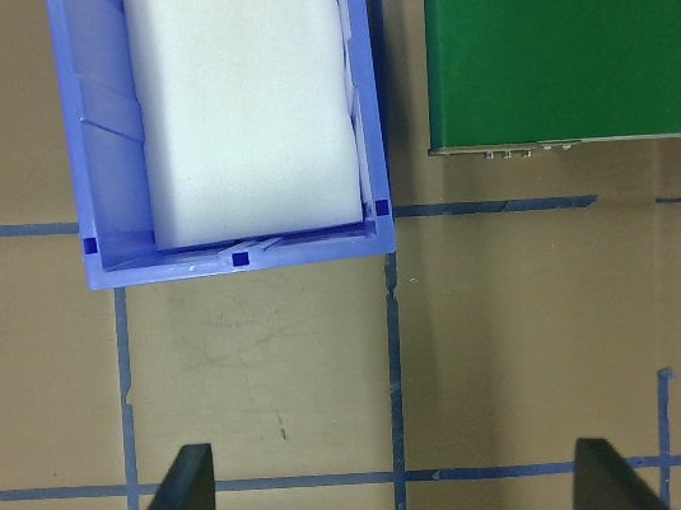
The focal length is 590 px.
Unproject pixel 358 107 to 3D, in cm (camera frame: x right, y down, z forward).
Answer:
(1.2, -9.8, 39.0)

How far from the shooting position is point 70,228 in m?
0.521

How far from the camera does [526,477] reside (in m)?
0.531

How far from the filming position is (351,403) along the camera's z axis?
52.8 cm

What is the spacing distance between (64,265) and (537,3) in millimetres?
445

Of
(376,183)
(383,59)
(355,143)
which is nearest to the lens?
(376,183)

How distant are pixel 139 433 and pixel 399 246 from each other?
28.7cm

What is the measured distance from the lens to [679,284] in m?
0.516

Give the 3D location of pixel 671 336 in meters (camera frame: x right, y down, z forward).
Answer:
(0.293, 0.072, 0.519)

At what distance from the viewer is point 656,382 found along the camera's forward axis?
1.715 ft

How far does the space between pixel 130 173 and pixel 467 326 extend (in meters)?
0.308

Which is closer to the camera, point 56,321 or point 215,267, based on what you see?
point 215,267

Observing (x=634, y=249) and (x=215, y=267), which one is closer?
(x=215, y=267)

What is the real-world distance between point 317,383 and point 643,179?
33.7cm

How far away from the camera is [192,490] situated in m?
0.123

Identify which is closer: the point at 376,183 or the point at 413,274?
the point at 376,183

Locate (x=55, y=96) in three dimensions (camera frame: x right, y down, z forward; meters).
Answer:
(-0.248, -0.139, 0.512)

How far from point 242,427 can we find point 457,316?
0.711 feet

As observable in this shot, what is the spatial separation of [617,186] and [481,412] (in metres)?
0.232

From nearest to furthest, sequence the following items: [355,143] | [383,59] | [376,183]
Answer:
[376,183] → [355,143] → [383,59]

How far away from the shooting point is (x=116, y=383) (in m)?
0.530

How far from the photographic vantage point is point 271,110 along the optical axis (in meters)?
0.475

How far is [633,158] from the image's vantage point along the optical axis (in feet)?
1.667
